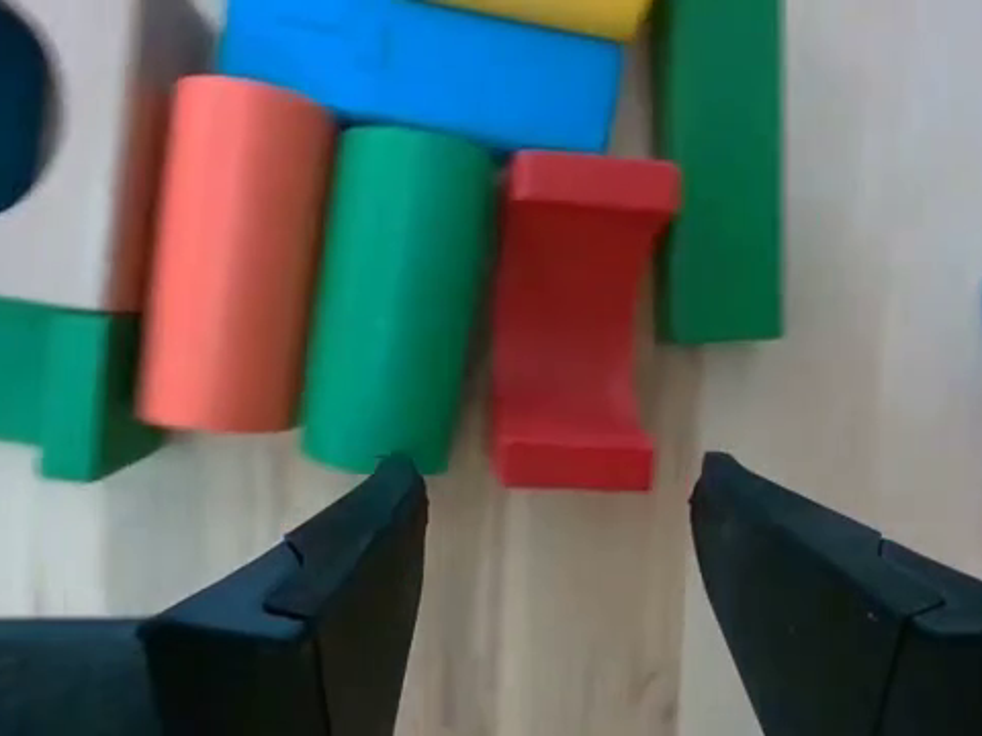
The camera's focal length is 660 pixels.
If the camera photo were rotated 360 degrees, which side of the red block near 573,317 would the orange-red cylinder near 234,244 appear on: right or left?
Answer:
left
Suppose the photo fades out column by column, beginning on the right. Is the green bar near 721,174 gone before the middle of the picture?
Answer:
yes
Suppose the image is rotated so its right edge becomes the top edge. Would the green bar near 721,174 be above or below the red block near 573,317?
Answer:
above
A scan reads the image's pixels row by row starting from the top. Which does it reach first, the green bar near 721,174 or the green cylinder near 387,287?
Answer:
the green bar
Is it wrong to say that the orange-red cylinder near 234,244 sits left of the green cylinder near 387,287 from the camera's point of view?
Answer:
no
